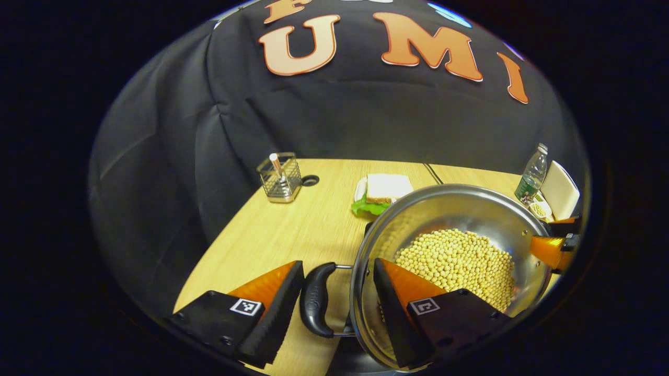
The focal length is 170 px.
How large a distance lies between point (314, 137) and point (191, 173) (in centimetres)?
59.7

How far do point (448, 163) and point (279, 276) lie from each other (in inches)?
27.01

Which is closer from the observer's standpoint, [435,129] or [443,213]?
[443,213]

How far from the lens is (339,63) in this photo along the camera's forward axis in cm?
39.4

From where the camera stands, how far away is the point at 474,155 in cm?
47.3

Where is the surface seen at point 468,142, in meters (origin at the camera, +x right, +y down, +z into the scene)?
(0.504, -0.202, 0.453)

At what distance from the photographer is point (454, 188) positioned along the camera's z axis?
19.1cm

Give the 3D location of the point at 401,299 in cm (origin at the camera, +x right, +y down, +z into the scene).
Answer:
(3.7, 6.8, 6.7)

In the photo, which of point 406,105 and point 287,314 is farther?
point 406,105

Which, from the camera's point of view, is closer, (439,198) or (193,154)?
(439,198)

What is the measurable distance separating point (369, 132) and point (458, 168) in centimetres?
37.8

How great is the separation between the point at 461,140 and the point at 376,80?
390 mm

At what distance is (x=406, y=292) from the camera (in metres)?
0.074

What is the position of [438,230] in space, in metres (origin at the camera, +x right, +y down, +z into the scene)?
(0.158, 0.069, 0.211)

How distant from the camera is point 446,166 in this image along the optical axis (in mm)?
523

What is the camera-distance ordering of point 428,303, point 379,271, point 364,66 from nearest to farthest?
point 428,303 < point 379,271 < point 364,66

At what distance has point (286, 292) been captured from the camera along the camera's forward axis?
0.286 feet

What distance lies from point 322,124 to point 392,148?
0.905ft

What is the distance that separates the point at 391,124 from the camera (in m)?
0.513

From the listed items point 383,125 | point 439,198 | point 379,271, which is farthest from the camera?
point 383,125

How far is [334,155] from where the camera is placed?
65.5 centimetres

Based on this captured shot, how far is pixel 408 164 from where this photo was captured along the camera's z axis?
1.826 feet

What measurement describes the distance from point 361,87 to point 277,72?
30.9 cm
